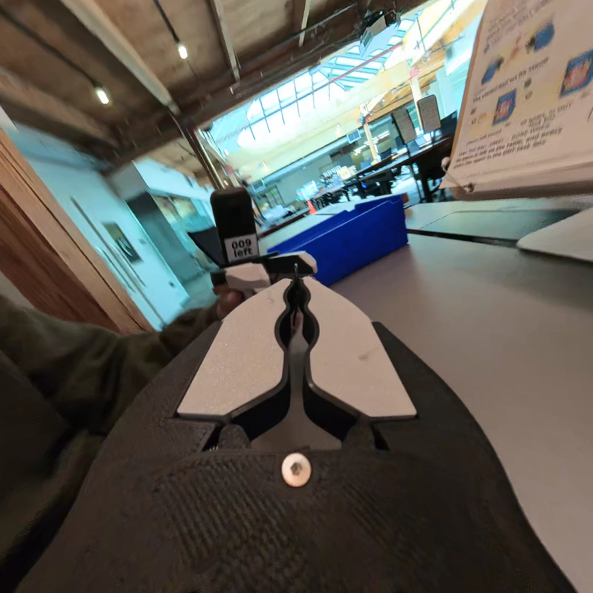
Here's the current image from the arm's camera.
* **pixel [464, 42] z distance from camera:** 4914 millimeters
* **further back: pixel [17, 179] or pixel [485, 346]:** pixel [17, 179]
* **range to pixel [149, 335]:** 393 millimeters
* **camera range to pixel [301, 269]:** 195 millimeters
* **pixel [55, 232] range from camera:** 771 millimeters
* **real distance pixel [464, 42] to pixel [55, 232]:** 7549 millimeters
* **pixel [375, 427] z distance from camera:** 62 millimeters
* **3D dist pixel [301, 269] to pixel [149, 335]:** 319 millimeters
